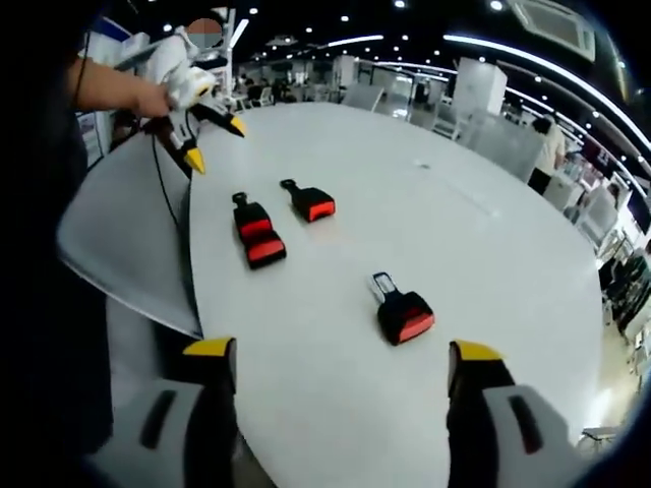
Which is the more faraway one, the surface at (x=302, y=382) or the surface at (x=300, y=80)? It's the surface at (x=300, y=80).
The surface at (x=422, y=370) from the surface at (x=411, y=372), distance (cm)? 1.3 centimetres or so.
Of the surface at (x=422, y=370) and the surface at (x=236, y=257), which has the smaller depth? The surface at (x=422, y=370) is closer.
If I drew a straight line from the surface at (x=302, y=382) to the surface at (x=418, y=204), how long would it be (cm)? About 37.1 centimetres, straight-line.
Say how much deeper the surface at (x=418, y=204) sits than the surface at (x=411, y=372). (in cm) Something like 22.0 centimetres.
